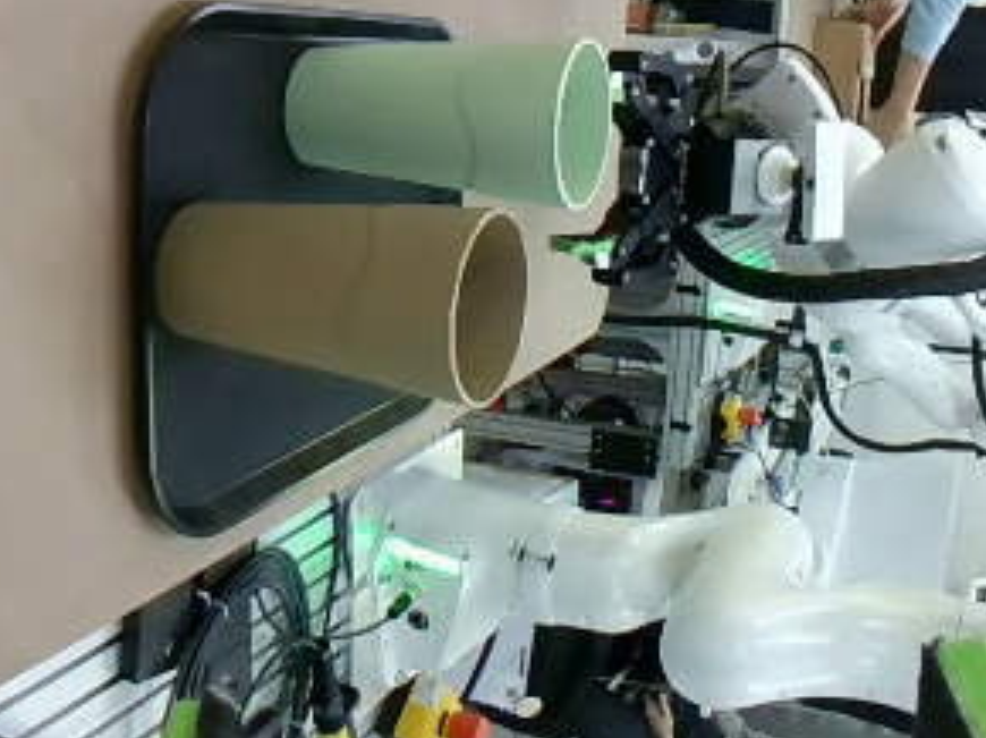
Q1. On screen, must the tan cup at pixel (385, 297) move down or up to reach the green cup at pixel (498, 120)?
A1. up

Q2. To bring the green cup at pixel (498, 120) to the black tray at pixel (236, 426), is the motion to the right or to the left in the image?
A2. left

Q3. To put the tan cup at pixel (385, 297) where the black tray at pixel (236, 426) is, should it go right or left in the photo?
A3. left

